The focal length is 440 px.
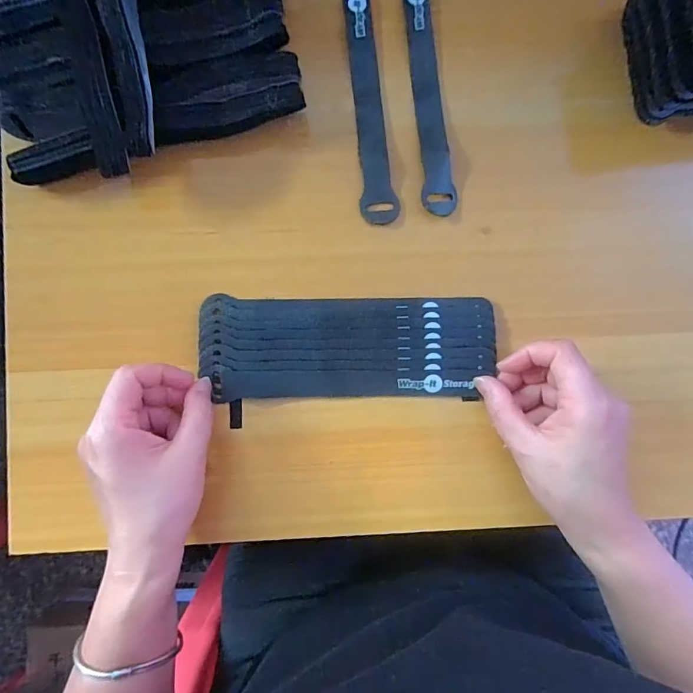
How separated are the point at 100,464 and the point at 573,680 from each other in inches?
9.99

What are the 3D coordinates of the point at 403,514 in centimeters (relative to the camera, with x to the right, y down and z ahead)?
(3.9, 11.4, 30.1)

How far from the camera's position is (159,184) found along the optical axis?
1.043 feet

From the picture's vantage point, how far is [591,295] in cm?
32.3

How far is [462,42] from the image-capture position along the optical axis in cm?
33.6

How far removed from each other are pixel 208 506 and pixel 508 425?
0.207 m

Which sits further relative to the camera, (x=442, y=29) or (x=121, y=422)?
(x=442, y=29)

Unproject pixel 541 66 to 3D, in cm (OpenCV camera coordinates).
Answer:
(14.6, -21.0, 33.3)

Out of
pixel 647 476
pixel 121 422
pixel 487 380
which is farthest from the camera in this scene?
pixel 647 476

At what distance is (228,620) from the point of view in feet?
1.236

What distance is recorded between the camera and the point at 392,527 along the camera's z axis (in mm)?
301

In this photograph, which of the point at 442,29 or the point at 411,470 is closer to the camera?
the point at 411,470

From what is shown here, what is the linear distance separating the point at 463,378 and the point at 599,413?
0.084 m

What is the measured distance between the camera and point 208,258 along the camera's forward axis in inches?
12.52

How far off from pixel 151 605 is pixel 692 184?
1.554ft

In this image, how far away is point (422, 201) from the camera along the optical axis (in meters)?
0.311

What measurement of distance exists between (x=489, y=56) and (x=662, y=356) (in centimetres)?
25.5

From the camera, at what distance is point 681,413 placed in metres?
0.320

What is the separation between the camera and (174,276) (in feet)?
1.041

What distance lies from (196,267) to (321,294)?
0.093 meters

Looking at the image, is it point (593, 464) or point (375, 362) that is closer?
point (593, 464)

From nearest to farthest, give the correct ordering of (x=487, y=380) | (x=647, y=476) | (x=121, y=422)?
(x=121, y=422) → (x=487, y=380) → (x=647, y=476)

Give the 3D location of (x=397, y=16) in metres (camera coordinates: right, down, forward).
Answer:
(0.038, -0.247, 0.332)
